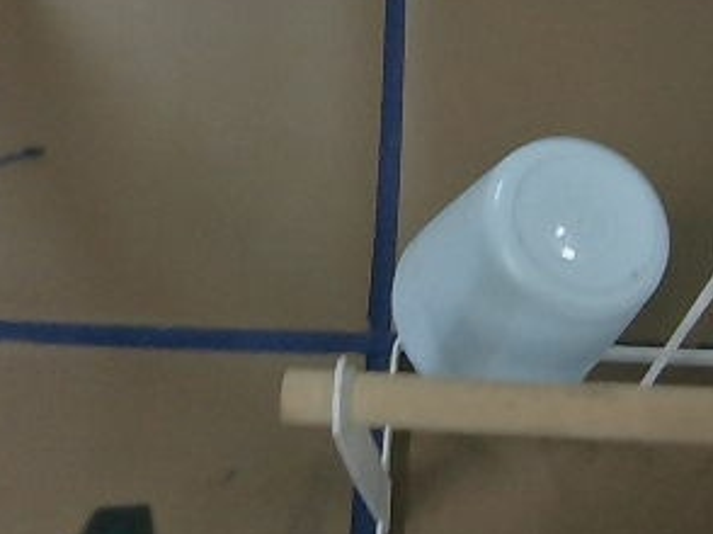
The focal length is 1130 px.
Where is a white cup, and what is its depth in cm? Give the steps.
Pixel: (515, 290)
Edge pixels: (456, 199), (605, 348)
Size in pixels = √((605 - 456)² + (348 - 199)²) = 211 px
Actual size ≈ 6.1 cm
Depth = focal length × actual size / size in pixels = 1130 × 6.1 / 211 = 32.7 cm
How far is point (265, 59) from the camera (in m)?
0.539
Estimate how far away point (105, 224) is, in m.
0.505
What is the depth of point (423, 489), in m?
0.441
